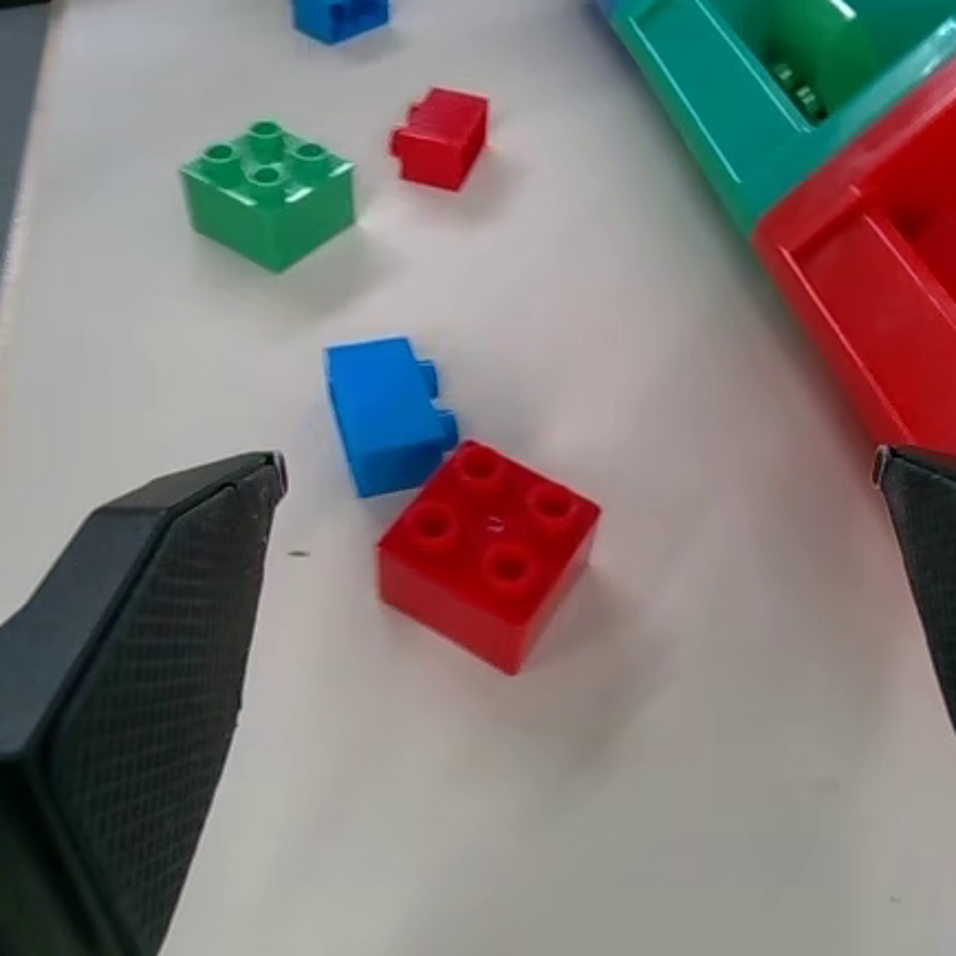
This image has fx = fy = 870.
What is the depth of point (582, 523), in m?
0.163
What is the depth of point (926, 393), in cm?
17.8
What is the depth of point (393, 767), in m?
0.149
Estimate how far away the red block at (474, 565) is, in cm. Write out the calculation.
Real span ≈ 3.6 cm
Opposite edges: (436, 630), (531, 469)
Apparent span = √((531 − 436)² + (630 − 469)²) = 187 px
Distance = focal length × real span ÷ apparent span = 870 × 3.6 ÷ 187 = 16.7 cm
